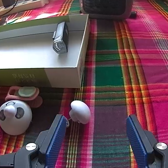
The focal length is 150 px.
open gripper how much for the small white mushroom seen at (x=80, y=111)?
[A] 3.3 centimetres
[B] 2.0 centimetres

[B]

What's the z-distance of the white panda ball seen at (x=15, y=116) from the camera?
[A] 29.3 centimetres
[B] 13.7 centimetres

[B]

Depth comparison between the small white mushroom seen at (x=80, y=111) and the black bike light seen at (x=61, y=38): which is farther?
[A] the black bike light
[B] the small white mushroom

[A]

